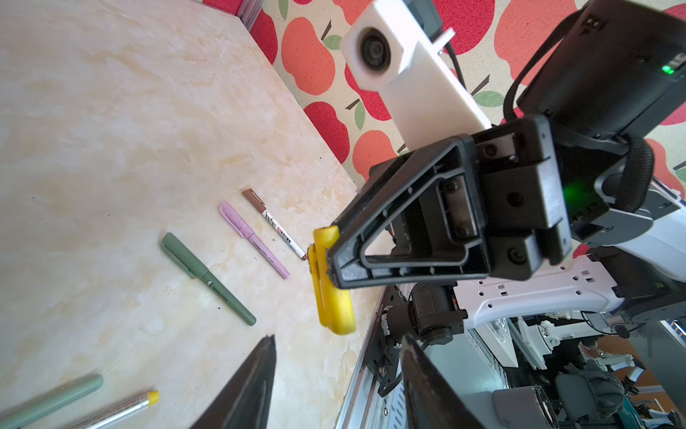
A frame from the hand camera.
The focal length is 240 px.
Operator: To extend this photo's scene beyond the yellow cap at [153, 397], continuing away from the gripper, should I add canvas on the right or left edge?
Robot: Left.
Operator: Working up from the photo's lower edge, would the dark green pen at [174, 249] be met sooner than the yellow cap at [153, 397]?
Robot: No.
Operator: If the gripper needs to reach the dark green pen at [174, 249], does it go left or right from the camera's viewpoint?
Robot: Left.
